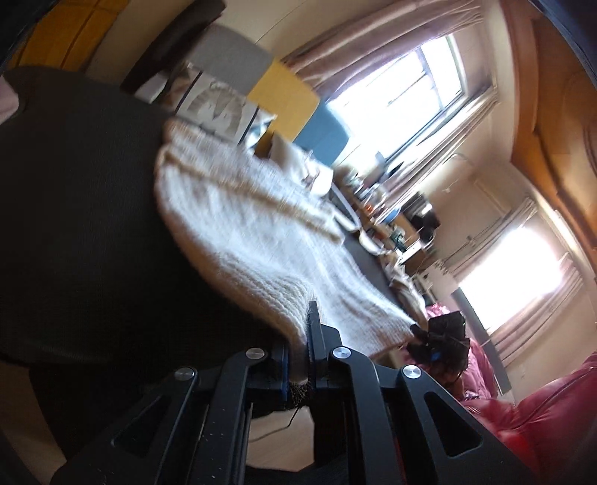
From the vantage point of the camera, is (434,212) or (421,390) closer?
(421,390)

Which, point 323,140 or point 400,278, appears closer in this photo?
point 400,278

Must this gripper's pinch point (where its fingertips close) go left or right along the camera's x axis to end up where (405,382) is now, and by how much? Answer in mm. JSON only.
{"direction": "right", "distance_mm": 37}

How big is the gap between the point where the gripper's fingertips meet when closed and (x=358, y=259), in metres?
0.63

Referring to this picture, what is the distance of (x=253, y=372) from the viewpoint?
0.237 ft

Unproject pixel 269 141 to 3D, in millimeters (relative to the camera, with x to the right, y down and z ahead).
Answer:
(-127, -550, 1073)

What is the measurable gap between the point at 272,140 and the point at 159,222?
3.233 feet

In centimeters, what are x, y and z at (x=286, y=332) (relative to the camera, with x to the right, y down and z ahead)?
(-0.4, 3.6, 9.4)

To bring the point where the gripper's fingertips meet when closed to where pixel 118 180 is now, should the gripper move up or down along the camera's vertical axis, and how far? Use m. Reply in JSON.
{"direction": "up", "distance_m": 0.121}

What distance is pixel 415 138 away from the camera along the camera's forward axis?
6.198ft

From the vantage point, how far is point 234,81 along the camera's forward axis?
81.6cm

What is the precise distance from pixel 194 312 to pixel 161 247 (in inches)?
3.11

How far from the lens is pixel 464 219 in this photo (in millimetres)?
2588

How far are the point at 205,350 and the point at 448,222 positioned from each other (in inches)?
137.60

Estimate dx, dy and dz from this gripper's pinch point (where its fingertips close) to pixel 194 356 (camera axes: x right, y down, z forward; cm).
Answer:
(-8.5, 5.7, 3.7)

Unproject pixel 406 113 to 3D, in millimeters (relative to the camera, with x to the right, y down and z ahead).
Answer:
(1052, -1268, 1675)

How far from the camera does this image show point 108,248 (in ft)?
0.53

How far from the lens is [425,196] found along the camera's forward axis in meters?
2.70

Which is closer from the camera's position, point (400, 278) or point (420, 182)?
point (400, 278)

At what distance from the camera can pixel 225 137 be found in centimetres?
86.1

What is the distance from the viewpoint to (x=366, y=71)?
3.391 ft

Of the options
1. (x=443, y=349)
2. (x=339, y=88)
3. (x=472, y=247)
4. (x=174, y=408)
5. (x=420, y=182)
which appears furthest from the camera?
(x=472, y=247)

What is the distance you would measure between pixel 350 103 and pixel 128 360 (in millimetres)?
1878

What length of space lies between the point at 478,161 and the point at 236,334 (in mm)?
3535

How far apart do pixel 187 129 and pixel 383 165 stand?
2113mm

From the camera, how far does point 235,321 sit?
0.735 ft

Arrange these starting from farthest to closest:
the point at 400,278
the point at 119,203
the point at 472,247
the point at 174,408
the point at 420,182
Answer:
the point at 472,247 > the point at 420,182 > the point at 400,278 > the point at 119,203 > the point at 174,408
